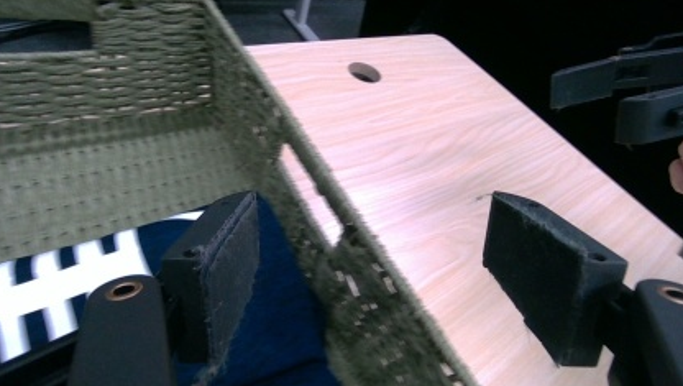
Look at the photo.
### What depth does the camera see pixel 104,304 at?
Roughly 6.0 centimetres.

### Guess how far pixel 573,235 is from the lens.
Roughly 7.5 centimetres.

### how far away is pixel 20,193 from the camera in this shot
Roughly 26.3 centimetres.

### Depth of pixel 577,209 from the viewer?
Roughly 45.1 centimetres.

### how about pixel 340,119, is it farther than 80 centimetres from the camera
Nope.

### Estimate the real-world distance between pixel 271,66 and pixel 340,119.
Roughly 11.9 centimetres.

